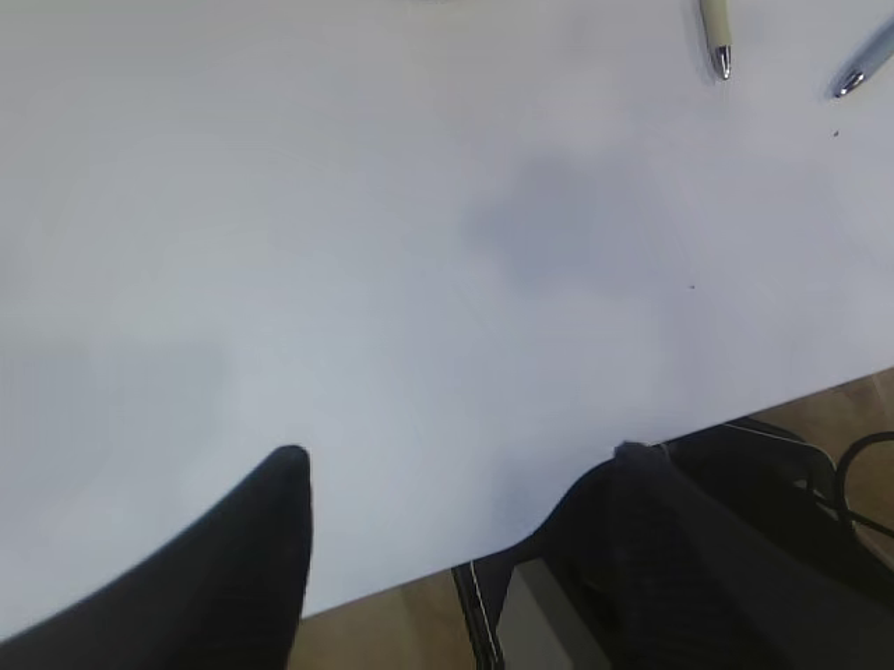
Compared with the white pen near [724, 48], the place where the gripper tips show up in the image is lower.
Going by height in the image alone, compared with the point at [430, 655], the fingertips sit higher.
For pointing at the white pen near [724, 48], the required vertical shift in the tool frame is up.
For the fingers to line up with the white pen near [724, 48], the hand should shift 5.6 inches to the right.
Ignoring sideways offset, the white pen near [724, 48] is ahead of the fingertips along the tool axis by 11.4 inches.
